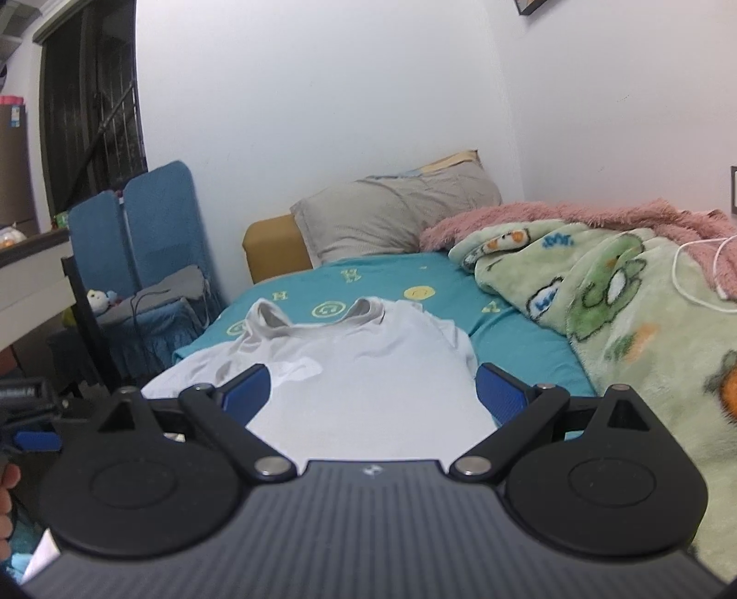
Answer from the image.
What is the distance between the spot at [453, 46] and the spot at [235, 171], measured point to point in inches?
38.7
Tell me the distance from the camera to the spot at [235, 171]. Give it in inches.
47.5
Estimate how far from the lens the spot at [229, 93] is. Give it in inches.
43.5
Estimate the camera's range to the spot at [470, 167]. Give it in inches.
44.4
Is the spot at [195, 102] out past 80 inches from the camera?
No.
How far is the spot at [475, 195] from me, looking through this camera in inches?
42.2
How much distance separates the camera from the spot at [262, 461] in inches?
2.3
Q: distance between the spot at [229, 93] and the spot at [262, 461] in inches?
56.1
